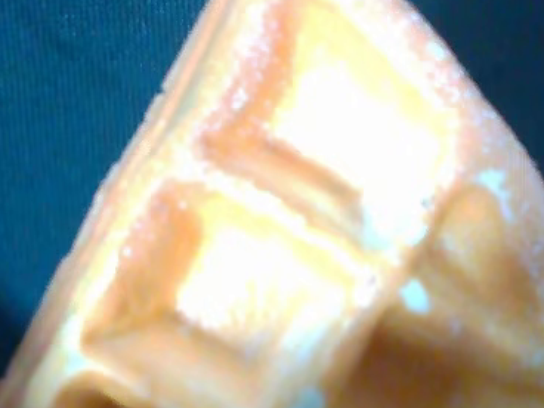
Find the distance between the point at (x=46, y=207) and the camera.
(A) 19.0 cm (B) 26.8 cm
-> B
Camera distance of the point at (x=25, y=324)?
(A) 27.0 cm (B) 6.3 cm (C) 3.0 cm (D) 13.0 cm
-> A
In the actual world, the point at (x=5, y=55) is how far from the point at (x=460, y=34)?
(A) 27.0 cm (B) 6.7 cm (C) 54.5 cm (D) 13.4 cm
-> D
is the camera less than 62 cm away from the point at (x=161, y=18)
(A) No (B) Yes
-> B
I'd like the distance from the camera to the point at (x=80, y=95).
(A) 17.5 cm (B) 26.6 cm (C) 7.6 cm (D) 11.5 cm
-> B
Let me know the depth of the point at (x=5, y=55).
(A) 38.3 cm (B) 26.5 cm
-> B
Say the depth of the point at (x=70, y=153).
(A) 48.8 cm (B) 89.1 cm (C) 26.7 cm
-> C
